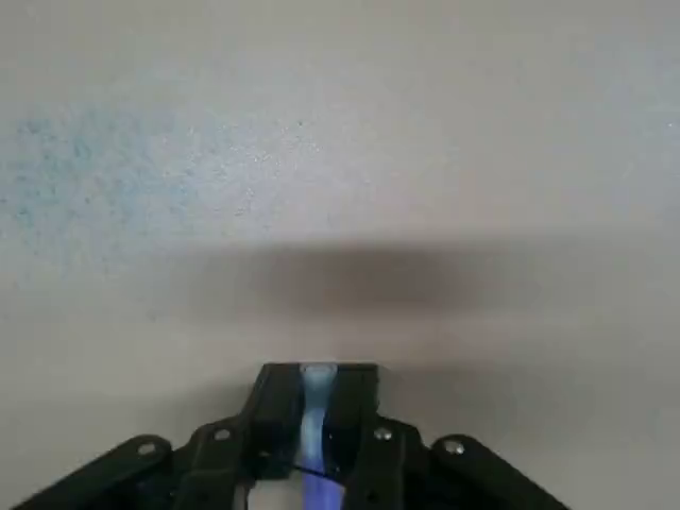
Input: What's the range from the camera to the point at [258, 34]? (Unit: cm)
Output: That's 16.1cm.
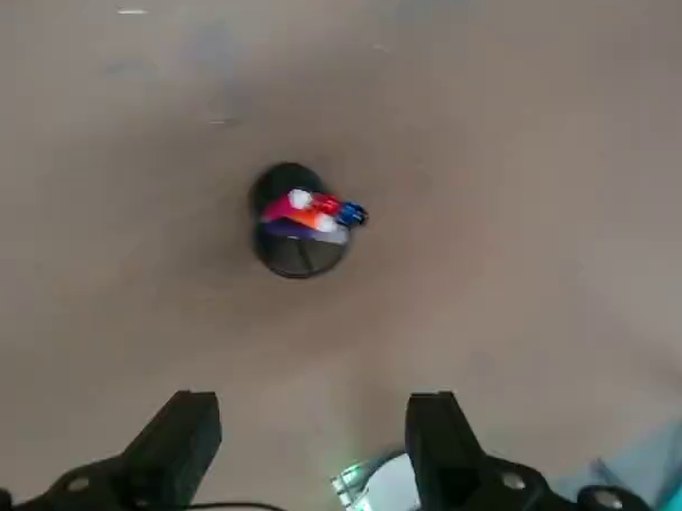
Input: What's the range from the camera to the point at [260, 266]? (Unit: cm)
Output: That's 49.9cm.
